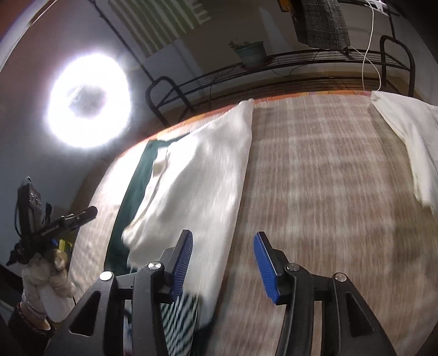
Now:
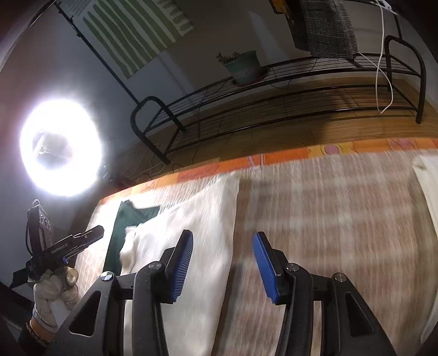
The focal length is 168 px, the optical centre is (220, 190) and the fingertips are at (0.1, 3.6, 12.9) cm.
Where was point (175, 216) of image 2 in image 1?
[202, 135]
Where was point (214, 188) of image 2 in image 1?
[236, 108]
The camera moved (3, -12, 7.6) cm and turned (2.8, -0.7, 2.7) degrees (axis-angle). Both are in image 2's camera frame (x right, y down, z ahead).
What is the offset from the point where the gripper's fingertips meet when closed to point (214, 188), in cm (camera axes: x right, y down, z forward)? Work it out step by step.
Same point in image 1: (236, 108)
Lens distortion: too large to triangulate
Depth by eye ≈ 17.8 cm
Right of the camera = (x − centre x) × depth ÷ focal length = (214 − 220) × 17.8 ÷ 168 = -0.6 cm
Down from the camera = (y − centre y) × depth ÷ focal length = (188 − 190) × 17.8 ÷ 168 = -0.2 cm
Offset = (right, down, depth) − fingertips = (-0.6, -0.2, 17.8) − (0.1, 3.6, 12.9) = (-0.7, -3.8, 4.9) cm
Between the fingers? no
